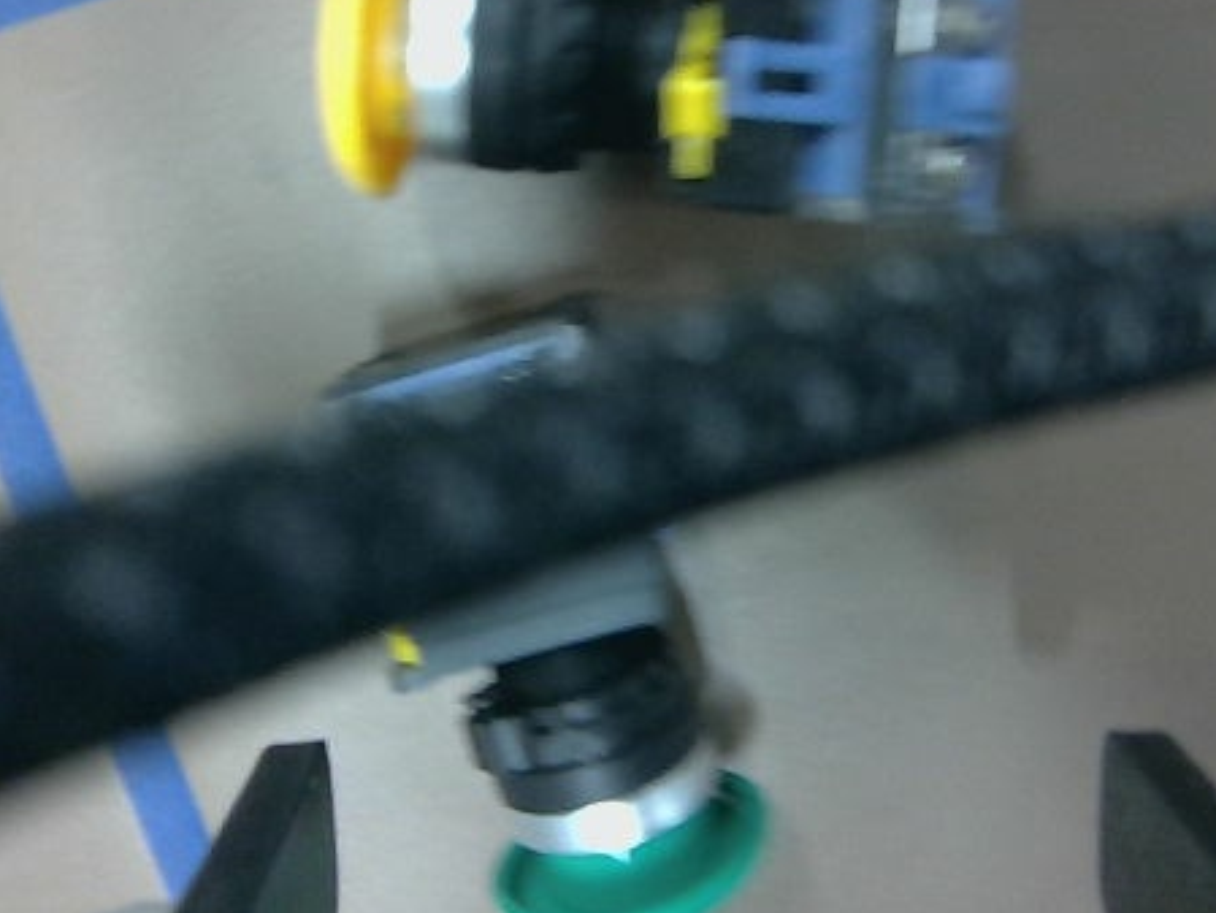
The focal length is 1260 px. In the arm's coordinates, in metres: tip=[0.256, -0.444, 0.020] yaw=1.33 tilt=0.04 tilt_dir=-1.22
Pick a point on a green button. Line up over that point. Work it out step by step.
Green button: pixel (618, 854)
Going straight down, the gripper lands at: (703, 737)
Error right in the picture ≈ -0.011 m
Error up in the picture ≈ -0.016 m
Picture right, in the arm's axes = (cos(yaw), sin(yaw)) = (cos(1.33), sin(1.33)) = (0.238, 0.971)
Picture up, in the arm's axes = (-sin(yaw), cos(yaw)) = (-0.971, 0.238)
Move = error right × picture right + error up × picture up = -0.011 × (0.238, 0.971) + (-0.016) × (-0.971, 0.238) = (0.013, -0.014) m
Goal = tip + move = (0.256, -0.444) + (0.013, -0.014) = (0.269, -0.458) m
Length of the move = √(0.013² + (-0.014)²) = 0.019 m
Lined up to begin with (within 0.02 m)? 0.019 < 0.02, so yes
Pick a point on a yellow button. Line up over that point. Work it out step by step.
Yellow button: pixel (385, 44)
Going straight down, the gripper lands at: (703, 737)
Error right in the picture ≈ -0.036 m
Error up in the picture ≈ 0.091 m
Picture right, in the arm's axes = (cos(yaw), sin(yaw)) = (cos(1.33), sin(1.33)) = (0.238, 0.971)
Picture up, in the arm's axes = (-sin(yaw), cos(yaw)) = (-0.971, 0.238)
Move = error right × picture right + error up × picture up = -0.036 × (0.238, 0.971) + 0.091 × (-0.971, 0.238) = (-0.097, -0.013) m
Goal = tip + move = (0.256, -0.444) + (-0.097, -0.013) = (0.159, -0.457) m
Length of the move = √((-0.097)² + (-0.013)²) = 0.098 m
Lined up to begin with (within 0.02 m)? 0.098 ≥ 0.02, so no
